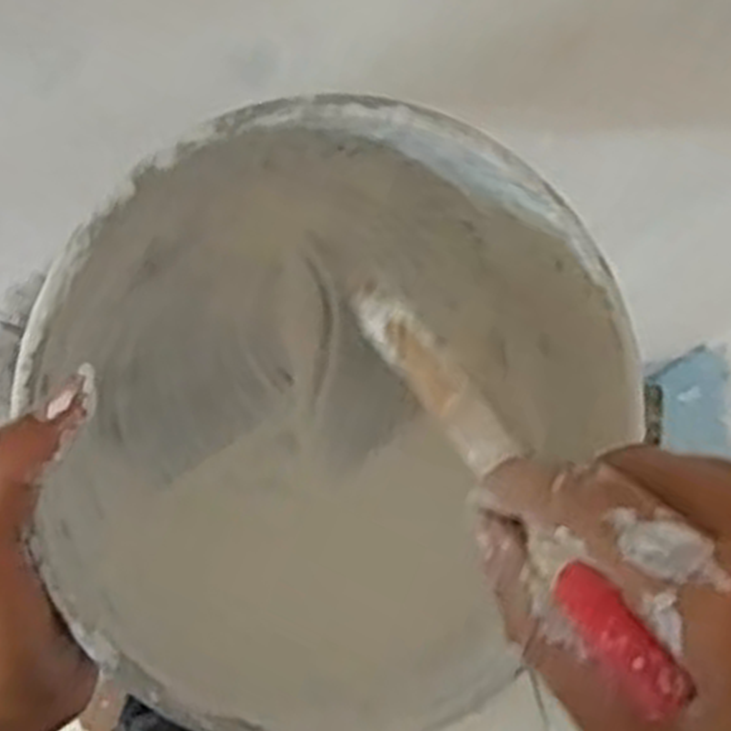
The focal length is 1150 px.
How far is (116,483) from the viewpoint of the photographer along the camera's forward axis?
39.2cm

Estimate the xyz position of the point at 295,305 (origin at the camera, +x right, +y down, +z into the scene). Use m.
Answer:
(-0.025, -0.021, 0.403)

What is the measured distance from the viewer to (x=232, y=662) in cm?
38.1

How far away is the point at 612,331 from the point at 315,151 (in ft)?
0.375

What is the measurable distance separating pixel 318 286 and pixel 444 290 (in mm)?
50

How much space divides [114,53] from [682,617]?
9.36 inches

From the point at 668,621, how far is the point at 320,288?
0.204 meters

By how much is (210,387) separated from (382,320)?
9.3 centimetres

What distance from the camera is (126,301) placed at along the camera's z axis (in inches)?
15.51

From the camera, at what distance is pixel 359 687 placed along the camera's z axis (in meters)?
0.383

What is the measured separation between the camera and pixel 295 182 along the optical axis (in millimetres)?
396

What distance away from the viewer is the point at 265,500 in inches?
15.63

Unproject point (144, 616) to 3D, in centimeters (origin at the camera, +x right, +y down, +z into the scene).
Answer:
(-7.2, 8.1, 37.6)

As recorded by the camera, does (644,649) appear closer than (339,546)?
Yes

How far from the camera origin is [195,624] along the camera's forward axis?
0.381m

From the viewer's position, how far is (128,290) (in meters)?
0.394

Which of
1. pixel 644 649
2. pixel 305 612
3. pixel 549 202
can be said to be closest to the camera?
pixel 644 649

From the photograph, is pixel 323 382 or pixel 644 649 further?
pixel 323 382

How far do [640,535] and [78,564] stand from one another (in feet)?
0.641

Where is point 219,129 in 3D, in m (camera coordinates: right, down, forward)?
(-0.042, -0.067, 0.324)

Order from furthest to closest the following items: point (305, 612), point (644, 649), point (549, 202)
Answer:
point (305, 612) → point (549, 202) → point (644, 649)

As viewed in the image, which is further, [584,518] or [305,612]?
[305,612]

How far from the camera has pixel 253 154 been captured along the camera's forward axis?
1.275 feet
